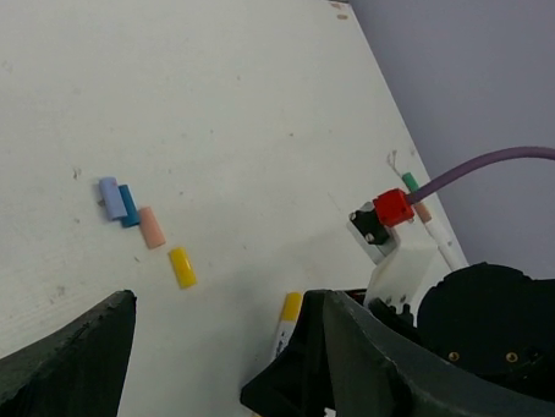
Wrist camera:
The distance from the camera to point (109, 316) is 0.12 m.
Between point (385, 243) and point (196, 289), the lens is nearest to point (385, 243).
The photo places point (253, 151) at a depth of 0.47 m.
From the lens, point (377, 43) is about 0.79 m away.
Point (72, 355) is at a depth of 0.09 m.
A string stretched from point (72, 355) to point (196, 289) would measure 0.28 m.
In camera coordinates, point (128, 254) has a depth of 0.34 m.
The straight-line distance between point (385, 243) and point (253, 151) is 0.21 m.
